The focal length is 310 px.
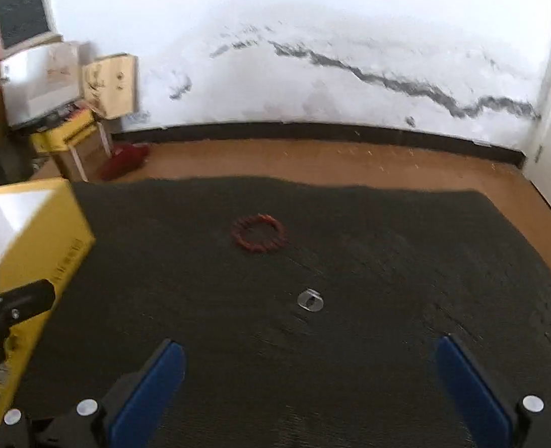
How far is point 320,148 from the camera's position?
152.2 cm

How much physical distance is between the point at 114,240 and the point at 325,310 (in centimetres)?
30.6

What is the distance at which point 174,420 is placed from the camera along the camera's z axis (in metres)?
0.216

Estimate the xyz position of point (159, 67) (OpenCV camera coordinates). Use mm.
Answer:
(-635, -840, 1424)

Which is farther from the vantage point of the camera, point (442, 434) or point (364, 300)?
point (364, 300)

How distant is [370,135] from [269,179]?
1.208 meters

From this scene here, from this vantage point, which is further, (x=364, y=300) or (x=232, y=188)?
(x=232, y=188)

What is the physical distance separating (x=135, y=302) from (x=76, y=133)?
1.299 meters

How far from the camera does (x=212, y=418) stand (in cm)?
21.7

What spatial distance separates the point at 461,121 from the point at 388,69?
48.5cm

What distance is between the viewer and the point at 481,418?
6.0 centimetres

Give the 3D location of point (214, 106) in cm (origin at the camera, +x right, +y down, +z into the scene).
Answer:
(-33.6, -63.0, 154.8)

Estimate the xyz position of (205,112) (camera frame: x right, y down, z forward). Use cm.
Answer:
(-39.0, -60.6, 157.9)

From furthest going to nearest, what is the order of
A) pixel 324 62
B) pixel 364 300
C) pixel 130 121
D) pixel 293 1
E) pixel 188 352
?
1. pixel 130 121
2. pixel 324 62
3. pixel 293 1
4. pixel 364 300
5. pixel 188 352

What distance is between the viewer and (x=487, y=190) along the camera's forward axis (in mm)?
1235

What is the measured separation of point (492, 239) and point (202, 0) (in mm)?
1539

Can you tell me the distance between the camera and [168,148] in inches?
64.83

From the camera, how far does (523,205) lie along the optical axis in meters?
1.137

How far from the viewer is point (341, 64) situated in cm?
132.4

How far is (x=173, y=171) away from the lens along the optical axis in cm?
145.0

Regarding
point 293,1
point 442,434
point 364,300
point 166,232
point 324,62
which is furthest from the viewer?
point 324,62

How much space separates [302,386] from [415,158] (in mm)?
1463

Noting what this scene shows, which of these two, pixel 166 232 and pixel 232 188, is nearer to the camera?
pixel 166 232
